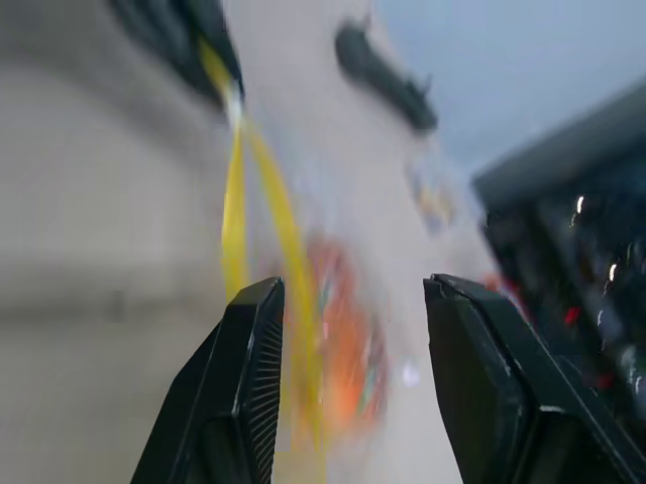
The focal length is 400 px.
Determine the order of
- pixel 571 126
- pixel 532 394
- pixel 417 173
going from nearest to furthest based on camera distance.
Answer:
1. pixel 532 394
2. pixel 417 173
3. pixel 571 126

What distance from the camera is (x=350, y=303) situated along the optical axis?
28.8 centimetres

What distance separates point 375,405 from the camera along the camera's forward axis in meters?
0.258

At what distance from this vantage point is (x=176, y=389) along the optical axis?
2.50 inches

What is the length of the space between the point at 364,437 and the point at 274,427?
0.181 meters

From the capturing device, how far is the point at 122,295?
0.168 metres

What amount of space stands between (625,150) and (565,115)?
0.499 ft

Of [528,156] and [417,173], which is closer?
[417,173]

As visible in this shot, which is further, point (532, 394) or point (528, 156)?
point (528, 156)

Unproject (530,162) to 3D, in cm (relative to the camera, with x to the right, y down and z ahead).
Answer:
(45.7, -17.8, 85.1)

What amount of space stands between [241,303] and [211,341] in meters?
0.010

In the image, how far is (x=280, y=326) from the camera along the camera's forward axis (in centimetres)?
9.2

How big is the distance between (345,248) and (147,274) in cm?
16.9

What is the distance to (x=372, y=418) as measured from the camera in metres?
0.249

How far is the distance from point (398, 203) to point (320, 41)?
23.0 cm

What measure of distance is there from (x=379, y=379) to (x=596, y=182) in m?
0.898

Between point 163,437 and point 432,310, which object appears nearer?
point 163,437

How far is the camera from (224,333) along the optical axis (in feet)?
0.232

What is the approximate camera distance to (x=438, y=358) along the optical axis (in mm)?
85

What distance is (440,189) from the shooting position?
588 mm

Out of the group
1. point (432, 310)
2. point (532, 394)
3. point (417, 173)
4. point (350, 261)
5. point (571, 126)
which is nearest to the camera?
point (532, 394)

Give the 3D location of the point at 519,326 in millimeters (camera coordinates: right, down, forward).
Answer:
(34, 14, 67)

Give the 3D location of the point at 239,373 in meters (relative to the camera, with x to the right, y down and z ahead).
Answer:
(-0.013, 0.021, 0.064)
